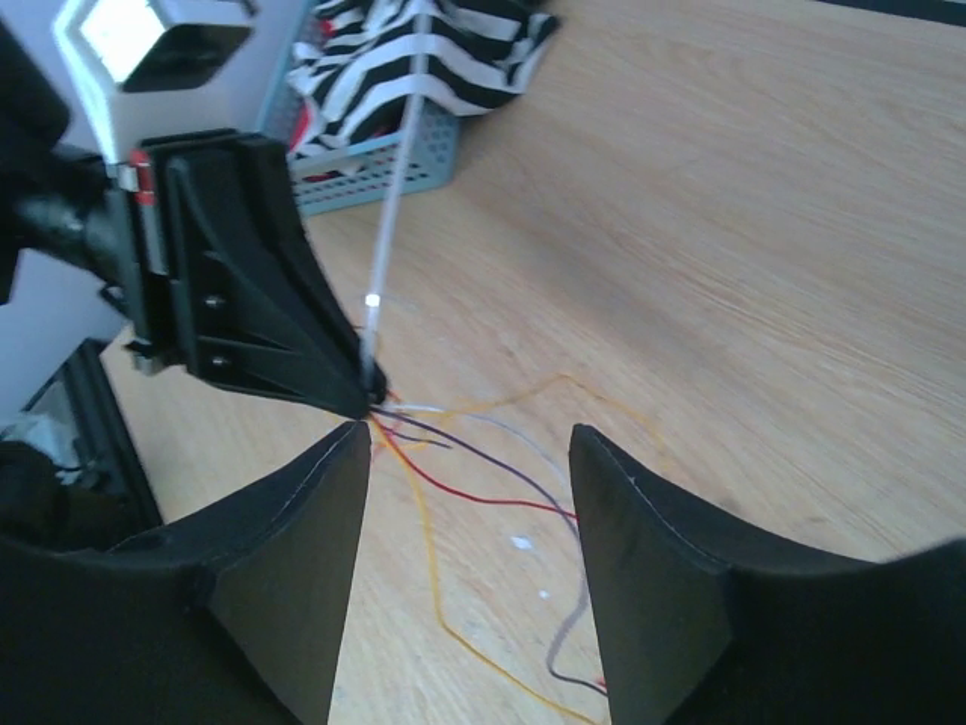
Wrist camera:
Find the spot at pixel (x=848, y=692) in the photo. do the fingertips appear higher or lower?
higher
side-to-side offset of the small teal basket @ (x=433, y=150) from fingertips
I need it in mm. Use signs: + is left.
43
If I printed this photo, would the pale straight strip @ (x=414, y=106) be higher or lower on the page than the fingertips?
higher
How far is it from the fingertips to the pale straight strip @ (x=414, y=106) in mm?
430
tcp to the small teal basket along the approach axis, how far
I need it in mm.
416
